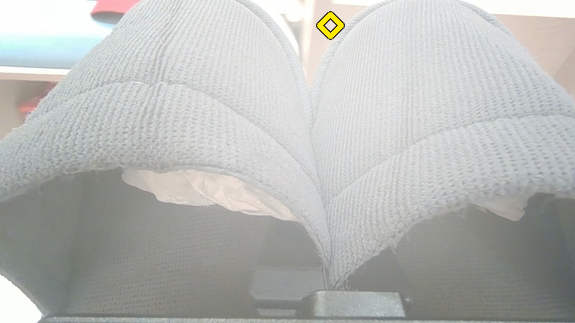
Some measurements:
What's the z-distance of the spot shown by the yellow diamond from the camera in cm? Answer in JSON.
{"value_cm": 66.7}
